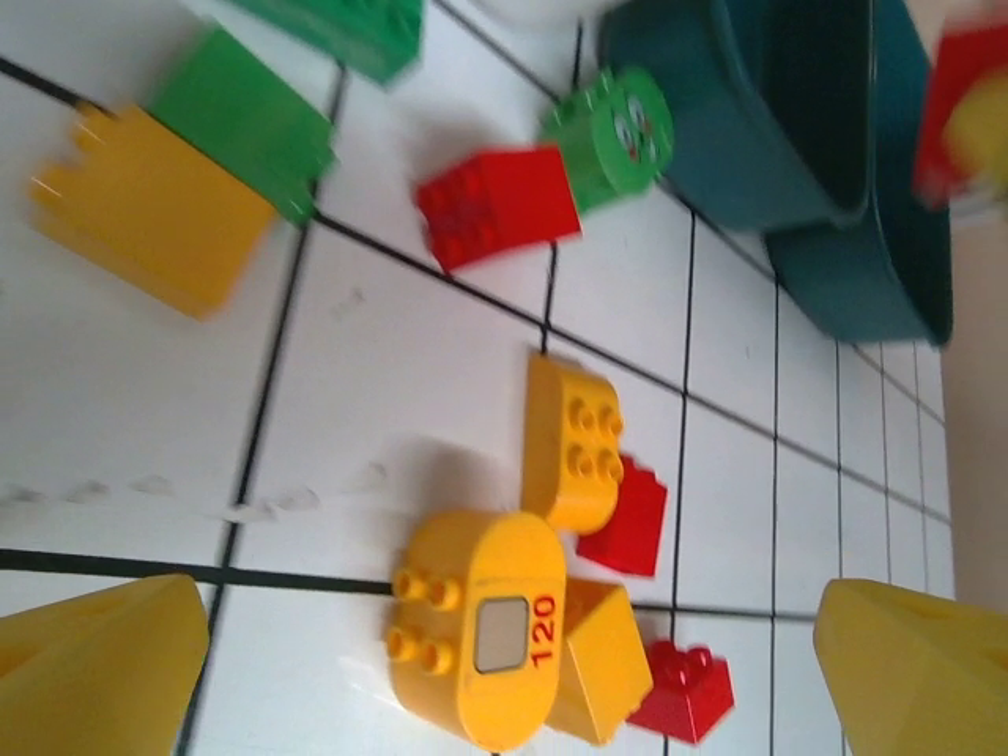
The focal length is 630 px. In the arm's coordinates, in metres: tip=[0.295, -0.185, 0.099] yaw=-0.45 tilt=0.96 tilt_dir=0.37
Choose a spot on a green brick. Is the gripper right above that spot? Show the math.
Green brick: pixel (222, 101)
Going straight down, the gripper lands at: (258, 562)
Offset right in the image ≈ -0.024 m
Offset up in the image ≈ 0.109 m
Image right, in the arm's axes = (cos(yaw), sin(yaw)) = (cos(-0.45), sin(-0.45)) = (0.900, -0.435)
Image up, in the arm's axes = (-sin(yaw), cos(yaw)) = (0.435, 0.900)
Move = offset right × image right + offset up × image up = -0.024 × (0.900, -0.435) + 0.109 × (0.435, 0.900) = (0.026, 0.109) m
New position = tip + move = (0.295, -0.185) + (0.026, 0.109) = (0.321, -0.076) m
Length of the move = √(0.026² + 0.109²) = 0.112 m
Lined up (within 0.02 m)? 0.112 ≥ 0.02, so no
